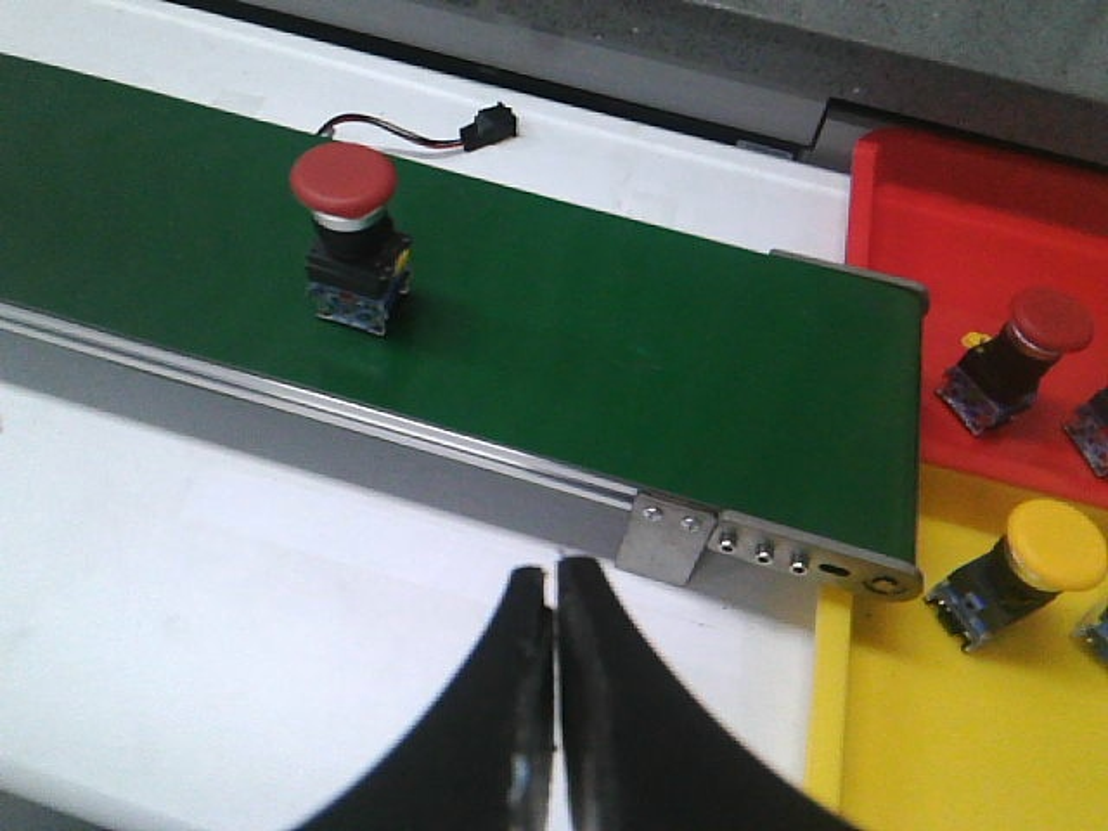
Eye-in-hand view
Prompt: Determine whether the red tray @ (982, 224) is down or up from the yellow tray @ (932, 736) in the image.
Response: up

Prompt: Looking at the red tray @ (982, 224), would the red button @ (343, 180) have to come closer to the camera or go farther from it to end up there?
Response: farther

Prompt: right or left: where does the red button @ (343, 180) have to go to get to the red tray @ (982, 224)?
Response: right

